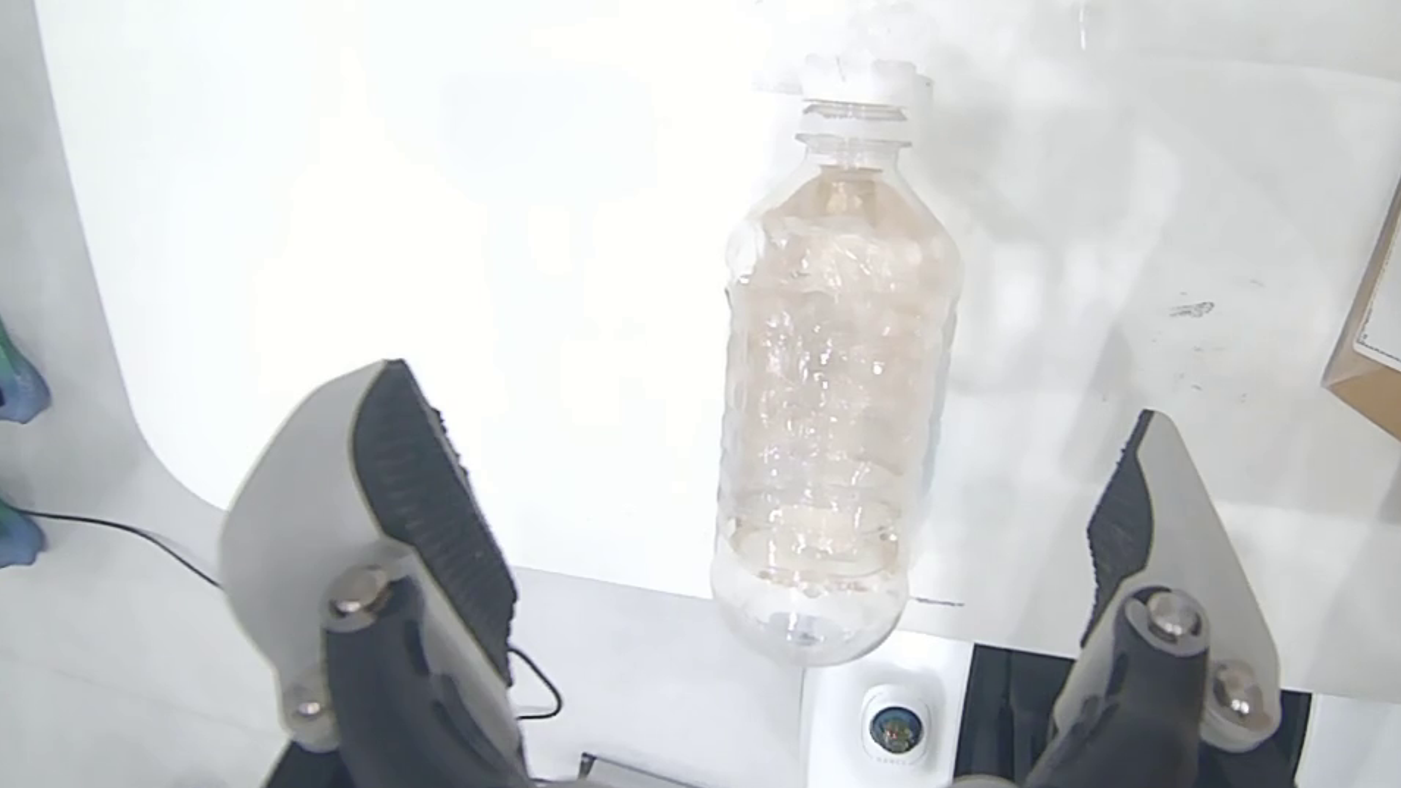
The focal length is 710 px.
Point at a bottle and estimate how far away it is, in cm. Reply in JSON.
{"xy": [845, 276], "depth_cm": 18.1}
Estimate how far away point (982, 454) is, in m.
0.256
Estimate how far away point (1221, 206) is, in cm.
21.3
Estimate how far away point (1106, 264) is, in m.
0.224
